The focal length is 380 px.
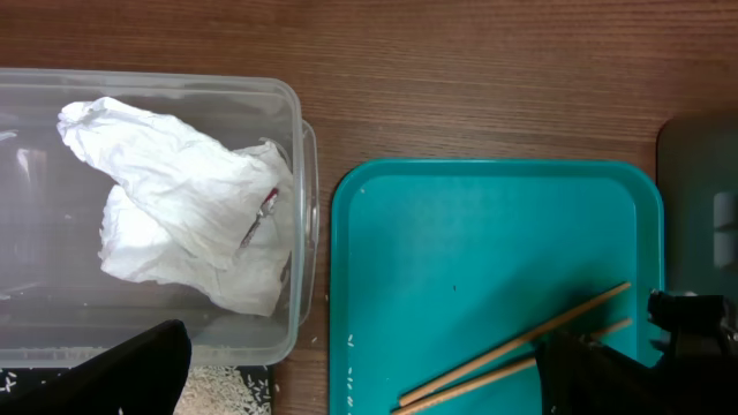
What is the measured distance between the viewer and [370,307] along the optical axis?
0.34 meters

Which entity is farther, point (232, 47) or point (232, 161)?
point (232, 47)

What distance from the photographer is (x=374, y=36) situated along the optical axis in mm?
350

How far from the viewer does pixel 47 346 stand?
309 mm

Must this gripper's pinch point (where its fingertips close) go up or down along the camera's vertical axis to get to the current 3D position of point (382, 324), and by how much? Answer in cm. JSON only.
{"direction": "down", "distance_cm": 7.1}

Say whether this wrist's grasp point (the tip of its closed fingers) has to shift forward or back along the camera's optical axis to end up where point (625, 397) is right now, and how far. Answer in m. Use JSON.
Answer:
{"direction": "back", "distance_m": 0.027}

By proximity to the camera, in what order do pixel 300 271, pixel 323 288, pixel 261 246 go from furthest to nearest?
pixel 323 288 → pixel 261 246 → pixel 300 271

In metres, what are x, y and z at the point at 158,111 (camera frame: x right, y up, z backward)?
(-0.161, 0.074, -0.283)

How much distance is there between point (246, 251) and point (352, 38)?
21.7 cm

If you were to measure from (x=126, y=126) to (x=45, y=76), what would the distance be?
0.05 metres

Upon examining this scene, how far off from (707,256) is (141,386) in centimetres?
40.3

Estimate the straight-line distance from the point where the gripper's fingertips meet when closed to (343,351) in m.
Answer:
0.26

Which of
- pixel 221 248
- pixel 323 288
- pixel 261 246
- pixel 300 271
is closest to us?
pixel 300 271

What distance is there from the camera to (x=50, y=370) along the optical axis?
328mm

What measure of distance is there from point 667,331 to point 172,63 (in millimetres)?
448

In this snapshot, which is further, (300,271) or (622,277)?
(622,277)

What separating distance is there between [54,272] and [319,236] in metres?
0.24

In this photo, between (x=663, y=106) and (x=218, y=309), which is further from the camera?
(x=663, y=106)

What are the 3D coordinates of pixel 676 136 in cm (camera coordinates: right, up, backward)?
(28.2, 6.7, -34.2)

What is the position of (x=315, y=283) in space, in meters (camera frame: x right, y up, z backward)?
(-0.051, -0.068, -0.343)

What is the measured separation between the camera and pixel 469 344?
343 millimetres

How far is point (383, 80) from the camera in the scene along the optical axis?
34.9cm

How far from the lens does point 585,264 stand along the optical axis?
35.0 centimetres

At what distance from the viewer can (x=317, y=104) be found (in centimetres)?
34.6

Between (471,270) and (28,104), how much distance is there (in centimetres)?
37.3

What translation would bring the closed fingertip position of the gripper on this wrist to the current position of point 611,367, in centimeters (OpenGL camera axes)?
(4.8, 0.3, 2.3)

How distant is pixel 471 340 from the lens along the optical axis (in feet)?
1.13
